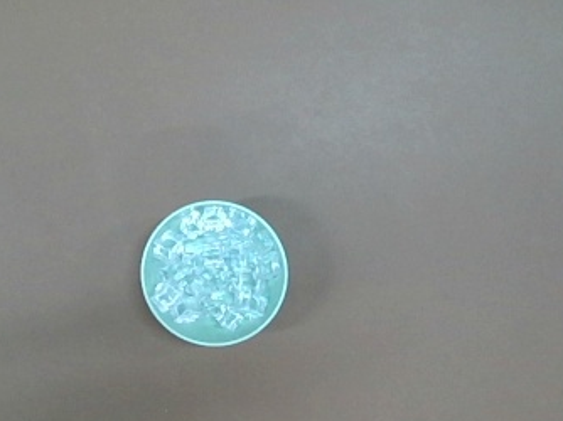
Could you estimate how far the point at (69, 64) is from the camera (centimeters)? About 63.3 centimeters from the camera.
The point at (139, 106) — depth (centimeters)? About 63.6 centimeters.
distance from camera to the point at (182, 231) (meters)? That's 0.604 meters.
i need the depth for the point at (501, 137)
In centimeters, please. Looks like 64.4 centimeters.
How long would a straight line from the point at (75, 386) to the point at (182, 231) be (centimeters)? Roughly 20.3 centimeters in a straight line.
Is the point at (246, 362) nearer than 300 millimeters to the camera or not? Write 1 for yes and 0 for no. 0
